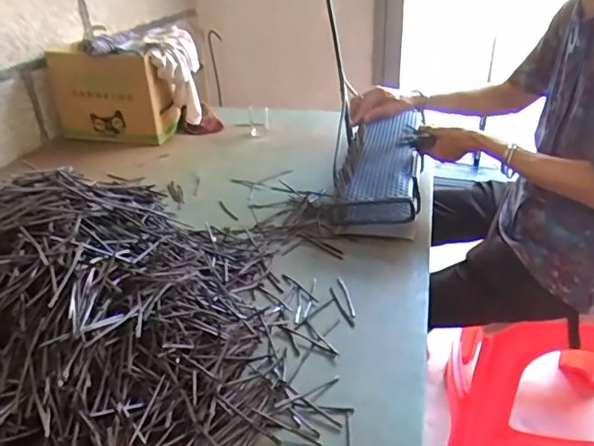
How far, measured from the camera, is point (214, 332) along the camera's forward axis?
2.181 ft

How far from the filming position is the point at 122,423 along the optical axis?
553 millimetres

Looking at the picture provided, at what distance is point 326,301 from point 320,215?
259 millimetres

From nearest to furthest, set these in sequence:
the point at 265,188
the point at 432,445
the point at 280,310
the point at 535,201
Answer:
the point at 280,310 < the point at 535,201 < the point at 265,188 < the point at 432,445

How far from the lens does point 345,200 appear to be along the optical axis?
0.936 metres

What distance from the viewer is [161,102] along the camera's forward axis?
4.686 feet

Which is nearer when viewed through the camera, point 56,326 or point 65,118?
point 56,326

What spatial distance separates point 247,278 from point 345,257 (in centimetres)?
18.0

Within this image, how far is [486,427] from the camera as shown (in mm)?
1145

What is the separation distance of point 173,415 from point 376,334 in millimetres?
297

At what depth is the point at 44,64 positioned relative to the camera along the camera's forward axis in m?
1.420

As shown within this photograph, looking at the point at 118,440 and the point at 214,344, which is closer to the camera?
the point at 118,440

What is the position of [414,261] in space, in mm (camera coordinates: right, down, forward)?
(206, 67, 895)

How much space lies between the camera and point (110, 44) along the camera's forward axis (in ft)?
4.336

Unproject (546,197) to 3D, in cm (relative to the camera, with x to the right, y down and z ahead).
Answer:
(48.3, -4.9, 98.9)

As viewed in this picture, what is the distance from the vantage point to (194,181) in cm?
123.5

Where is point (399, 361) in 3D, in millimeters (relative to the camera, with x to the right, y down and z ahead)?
(136, 183, 680)

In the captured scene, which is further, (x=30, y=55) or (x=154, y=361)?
(x=30, y=55)

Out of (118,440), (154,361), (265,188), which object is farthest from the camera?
(265,188)

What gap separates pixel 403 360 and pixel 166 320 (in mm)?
311

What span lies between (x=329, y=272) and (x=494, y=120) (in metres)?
0.672

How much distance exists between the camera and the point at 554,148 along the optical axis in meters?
0.945

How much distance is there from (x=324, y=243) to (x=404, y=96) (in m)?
0.396
